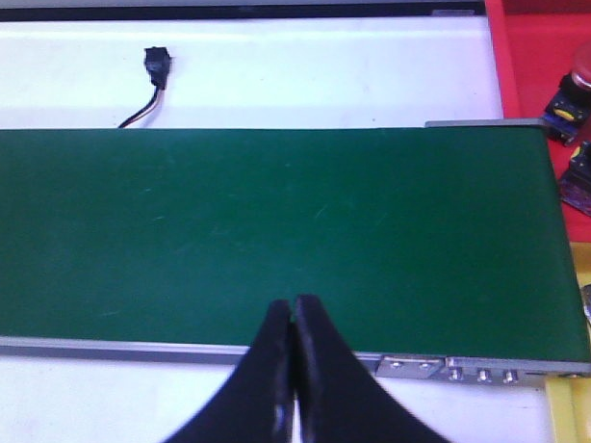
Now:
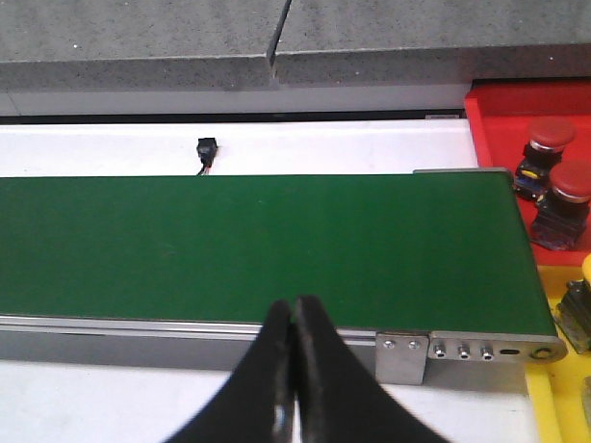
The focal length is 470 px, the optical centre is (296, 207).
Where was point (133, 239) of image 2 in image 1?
[75, 224]
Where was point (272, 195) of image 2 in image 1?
[248, 159]
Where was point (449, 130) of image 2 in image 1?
[462, 34]
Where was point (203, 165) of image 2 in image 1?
[155, 87]
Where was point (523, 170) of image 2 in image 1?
[557, 110]
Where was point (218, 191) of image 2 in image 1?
[177, 151]
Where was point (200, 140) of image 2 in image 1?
[148, 50]
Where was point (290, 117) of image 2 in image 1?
[261, 12]
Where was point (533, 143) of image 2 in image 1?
[575, 77]
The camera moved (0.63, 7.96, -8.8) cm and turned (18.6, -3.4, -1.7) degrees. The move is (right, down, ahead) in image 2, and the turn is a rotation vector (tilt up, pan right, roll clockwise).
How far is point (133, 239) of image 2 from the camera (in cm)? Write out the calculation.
In image 1: (75, 224)
Lens distortion: small
With the camera's turn undone = (75, 224) rotated by (-18.6, 3.4, 1.7) degrees = (93, 375)
Parallax in y = 375 - 239 = 136 px
Pixels from centre = 375 - 207 = 168 px
Depth = (focal length · move down - pixels from centre · move ahead) / parallax = (470 · 7.96 - 168 · (-8.8)) / 136 = (3741.2 - (-1478.4)) / 136 = 5219.6 / 136 = 38.4 cm
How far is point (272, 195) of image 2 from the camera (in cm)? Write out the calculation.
In image 1: (248, 159)
Lens distortion: small
With the camera's turn undone = (248, 159) rotated by (-18.6, 3.4, 1.7) degrees = (275, 312)
Parallax in y = 312 - 195 = 117 px
Pixels from centre = 312 - 207 = 105 px
Depth = (focal length · move down - pixels from centre · move ahead) / parallax = (470 · 7.96 - 105 · (-8.8)) / 117 = (3741.2 - (-924)) / 117 = 4665.2 / 117 = 39.9 cm
